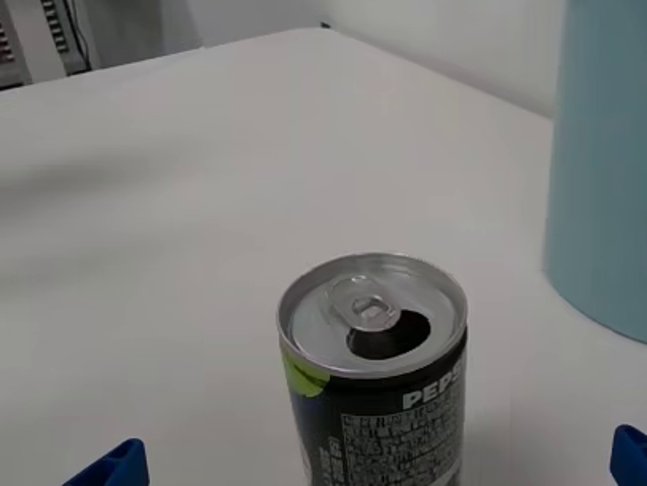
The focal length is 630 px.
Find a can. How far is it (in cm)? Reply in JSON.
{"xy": [375, 370], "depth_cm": 15.4}
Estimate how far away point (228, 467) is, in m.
0.258
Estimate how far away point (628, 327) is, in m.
0.304
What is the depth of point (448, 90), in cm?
60.6
